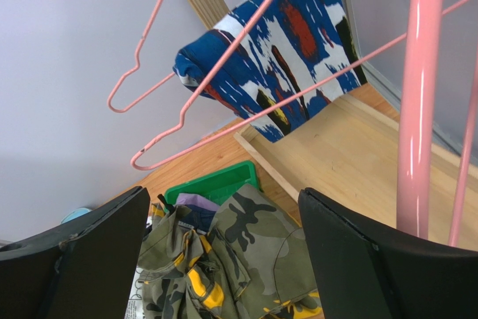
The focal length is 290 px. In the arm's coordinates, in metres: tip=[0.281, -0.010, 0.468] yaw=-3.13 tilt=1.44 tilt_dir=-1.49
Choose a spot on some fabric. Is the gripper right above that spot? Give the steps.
Fabric: pixel (295, 49)
Spot straight below the gripper: (348, 287)
Offset right in the image ≈ 0.026 m (measured parallel to the ground, though from here the point appears left of the landing spot)
Offset up in the image ≈ 0.299 m
Image right, in the arm's axes = (cos(yaw), sin(yaw)) = (cos(-3.13), sin(-3.13)) = (-1.000, -0.012)
Image up, in the arm's axes = (-sin(yaw), cos(yaw)) = (0.012, -1.000)
Move = offset right × image right + offset up × image up = 0.026 × (-1.000, -0.012) + 0.299 × (0.012, -1.000) = (-0.022, -0.299) m
Goal = tip + move = (0.281, -0.010) + (-0.022, -0.299) = (0.259, -0.309) m
Distance to move = √((-0.022)² + (-0.299)²) = 0.300 m
Lined up (within 0.02 m)? 0.300 ≥ 0.02, so no
